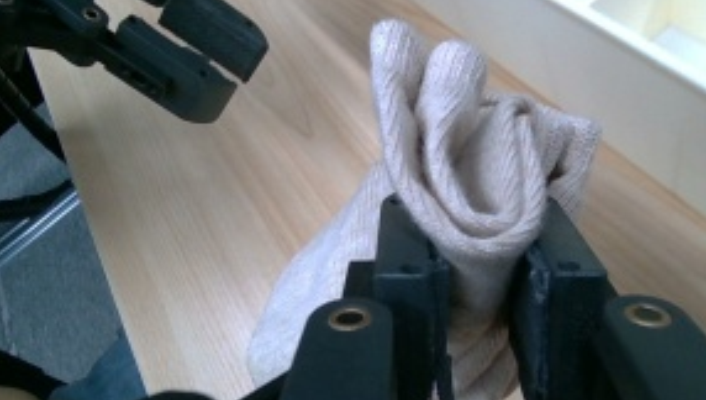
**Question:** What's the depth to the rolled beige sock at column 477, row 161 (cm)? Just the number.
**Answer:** 8.6

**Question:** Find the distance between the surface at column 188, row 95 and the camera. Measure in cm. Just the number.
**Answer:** 20.0

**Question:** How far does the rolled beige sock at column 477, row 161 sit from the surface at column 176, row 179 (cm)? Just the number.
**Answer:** 24.0

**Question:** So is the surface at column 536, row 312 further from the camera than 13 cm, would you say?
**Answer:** no

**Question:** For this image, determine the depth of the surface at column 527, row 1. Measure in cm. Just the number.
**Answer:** 16.2

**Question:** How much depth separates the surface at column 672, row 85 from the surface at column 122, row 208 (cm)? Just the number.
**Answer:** 17.9

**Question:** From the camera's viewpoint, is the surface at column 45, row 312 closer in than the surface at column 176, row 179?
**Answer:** no

